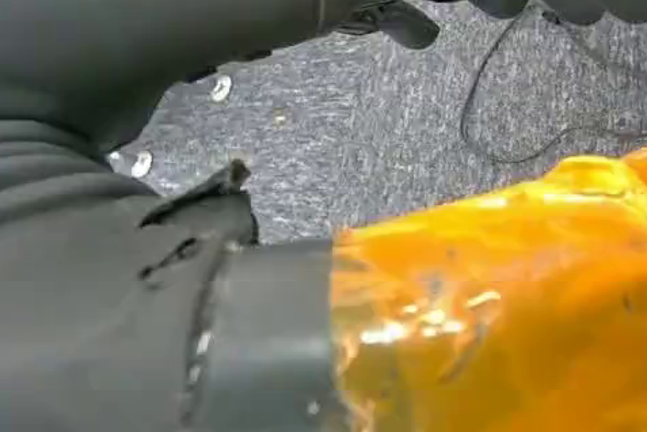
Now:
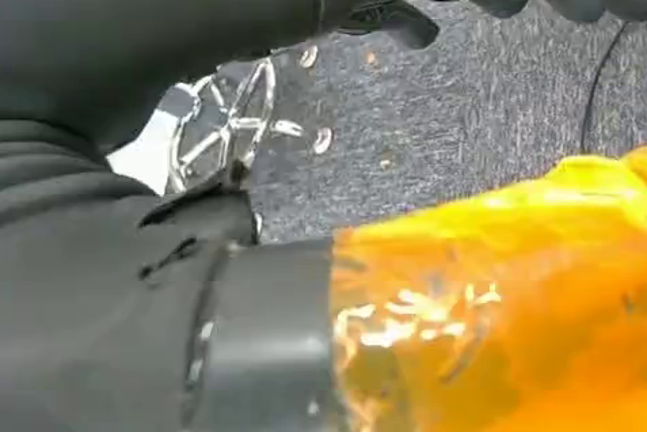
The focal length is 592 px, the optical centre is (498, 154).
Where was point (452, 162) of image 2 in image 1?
[343, 126]
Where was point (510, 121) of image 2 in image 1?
[402, 95]
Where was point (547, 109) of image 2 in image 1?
[436, 88]
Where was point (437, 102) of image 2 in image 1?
[337, 67]
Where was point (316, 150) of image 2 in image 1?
[214, 97]
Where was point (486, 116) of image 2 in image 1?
[380, 86]
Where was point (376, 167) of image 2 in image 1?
[271, 122]
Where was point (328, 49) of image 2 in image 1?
out of view
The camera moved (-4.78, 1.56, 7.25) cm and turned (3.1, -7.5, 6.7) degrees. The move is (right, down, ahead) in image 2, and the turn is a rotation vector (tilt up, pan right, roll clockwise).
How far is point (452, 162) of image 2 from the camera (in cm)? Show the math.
In image 1: (343, 126)
Lens distortion: small
Corrected for the turn = (343, 126) rotated by (-3.1, 7.5, -6.7) degrees = (423, 172)
Disparity in x = 423 - 452 = -29 px
Pixels from centre = 423 - 498 = -75 px
Depth = (focal length × move right - pixels from centre × move ahead) / disparity = (592 × (-4.78) - (-75) × 7.25) / (-29) = (-2829.76 - (-543.75)) / (-29) = -2286.01 / (-29) = 78.8 cm
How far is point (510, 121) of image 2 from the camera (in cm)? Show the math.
In image 1: (402, 95)
Lens distortion: small
Corrected for the turn = (402, 95) rotated by (-3.1, 7.5, -6.7) degrees = (476, 135)
Disparity in x = 476 - 510 = -34 px
Pixels from centre = 476 - 498 = -22 px
Depth = (focal length × move right - pixels from centre × move ahead) / disparity = (592 × (-4.78) - (-22) × 7.25) / (-34) = (-2829.76 - (-159.5)) / (-34) = -2670.26 / (-34) = 78.5 cm
